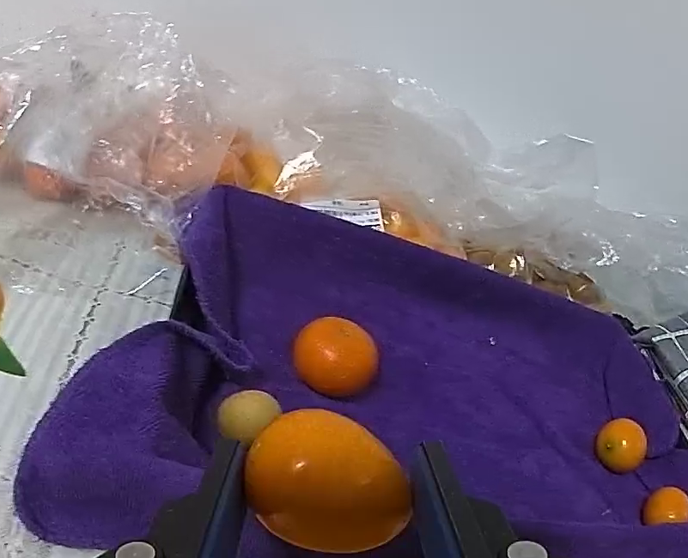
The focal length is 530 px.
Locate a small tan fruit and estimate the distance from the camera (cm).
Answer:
[250, 414], 19.7 cm

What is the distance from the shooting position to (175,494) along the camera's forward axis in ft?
0.479

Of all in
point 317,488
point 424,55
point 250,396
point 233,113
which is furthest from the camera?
point 424,55

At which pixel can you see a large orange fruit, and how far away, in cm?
(327, 481), 10.3 cm

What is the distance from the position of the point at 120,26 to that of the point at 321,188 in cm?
18.2

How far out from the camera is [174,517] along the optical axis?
82mm

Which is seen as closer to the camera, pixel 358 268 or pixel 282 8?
pixel 358 268

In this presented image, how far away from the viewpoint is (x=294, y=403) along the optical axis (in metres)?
0.233

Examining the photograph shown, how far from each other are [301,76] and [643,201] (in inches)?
14.95

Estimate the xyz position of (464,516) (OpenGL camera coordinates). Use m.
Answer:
(0.021, -0.041, -0.083)

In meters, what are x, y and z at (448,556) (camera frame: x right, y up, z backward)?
(0.017, -0.045, -0.076)

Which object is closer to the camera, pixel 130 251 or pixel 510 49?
pixel 130 251

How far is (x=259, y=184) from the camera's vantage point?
34.2cm

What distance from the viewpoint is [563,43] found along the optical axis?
0.409 metres

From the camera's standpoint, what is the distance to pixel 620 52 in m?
0.415

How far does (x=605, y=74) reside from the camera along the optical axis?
425 millimetres

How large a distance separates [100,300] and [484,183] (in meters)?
0.295

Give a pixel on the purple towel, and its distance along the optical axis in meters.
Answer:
[467,378], 0.304 meters

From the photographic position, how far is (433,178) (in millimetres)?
396

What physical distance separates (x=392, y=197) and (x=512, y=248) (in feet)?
0.353
